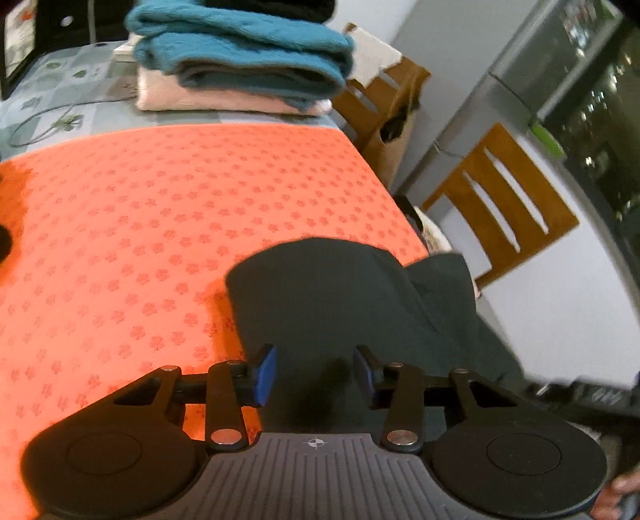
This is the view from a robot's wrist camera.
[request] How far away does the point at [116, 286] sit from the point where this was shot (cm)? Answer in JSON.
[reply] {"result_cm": 21.3}
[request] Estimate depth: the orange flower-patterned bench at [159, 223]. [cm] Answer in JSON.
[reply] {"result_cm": 25.9}
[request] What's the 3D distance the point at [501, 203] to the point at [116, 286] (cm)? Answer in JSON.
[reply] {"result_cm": 99.7}
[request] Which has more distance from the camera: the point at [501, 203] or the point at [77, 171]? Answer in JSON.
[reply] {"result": "point at [501, 203]"}
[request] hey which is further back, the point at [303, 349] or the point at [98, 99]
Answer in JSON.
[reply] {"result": "point at [98, 99]"}
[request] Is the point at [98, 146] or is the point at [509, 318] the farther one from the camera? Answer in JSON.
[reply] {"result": "point at [509, 318]"}
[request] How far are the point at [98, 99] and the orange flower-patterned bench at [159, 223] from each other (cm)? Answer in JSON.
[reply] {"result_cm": 31.2}
